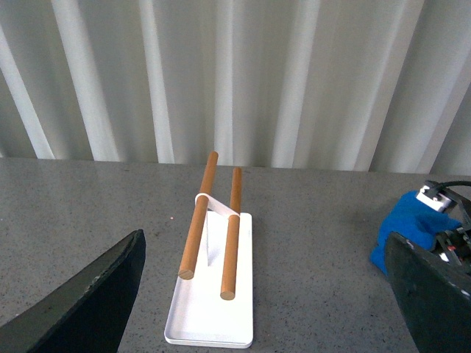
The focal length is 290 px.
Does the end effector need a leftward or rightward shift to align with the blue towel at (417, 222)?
Right for the blue towel at (417, 222).
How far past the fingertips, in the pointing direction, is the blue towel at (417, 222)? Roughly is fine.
23 cm ahead.
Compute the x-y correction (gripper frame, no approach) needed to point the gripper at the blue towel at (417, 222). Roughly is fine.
You'd move 24 cm right and 17 cm down.
